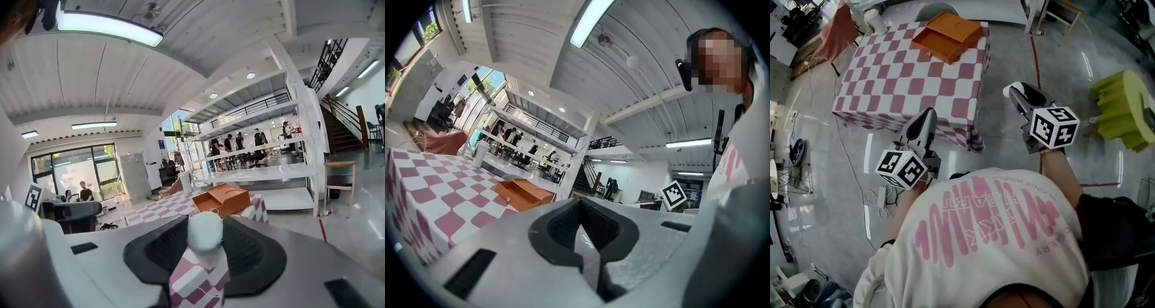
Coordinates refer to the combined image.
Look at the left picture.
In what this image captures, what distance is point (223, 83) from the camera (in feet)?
21.663

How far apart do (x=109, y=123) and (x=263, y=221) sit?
361.4 cm

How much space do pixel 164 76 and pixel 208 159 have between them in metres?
1.996

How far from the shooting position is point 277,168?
1.388 meters

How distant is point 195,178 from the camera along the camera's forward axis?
2126mm

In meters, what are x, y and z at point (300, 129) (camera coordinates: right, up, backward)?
(1.351, 0.344, -0.981)

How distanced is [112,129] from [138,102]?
191.9 centimetres

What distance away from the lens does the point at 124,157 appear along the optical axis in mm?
3894

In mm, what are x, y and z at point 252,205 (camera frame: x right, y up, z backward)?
(282, -244, -437)

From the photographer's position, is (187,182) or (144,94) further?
(144,94)

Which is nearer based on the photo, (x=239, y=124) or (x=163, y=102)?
(x=239, y=124)

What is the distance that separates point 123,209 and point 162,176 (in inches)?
82.30

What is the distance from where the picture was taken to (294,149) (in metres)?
3.502

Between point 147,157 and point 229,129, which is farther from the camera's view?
point 147,157

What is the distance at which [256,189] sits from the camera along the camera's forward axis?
1900mm

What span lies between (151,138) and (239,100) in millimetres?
4606

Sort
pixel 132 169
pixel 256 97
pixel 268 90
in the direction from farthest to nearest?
1. pixel 132 169
2. pixel 256 97
3. pixel 268 90

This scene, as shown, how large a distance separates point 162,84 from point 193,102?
5763 mm

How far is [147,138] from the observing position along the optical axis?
202.58 inches

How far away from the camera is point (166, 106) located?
3.228 metres

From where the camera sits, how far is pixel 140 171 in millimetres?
4217

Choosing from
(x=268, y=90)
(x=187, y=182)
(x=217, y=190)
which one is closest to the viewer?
(x=217, y=190)

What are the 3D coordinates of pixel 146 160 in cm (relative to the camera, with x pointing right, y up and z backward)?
(-211.2, -27.7, -484.5)
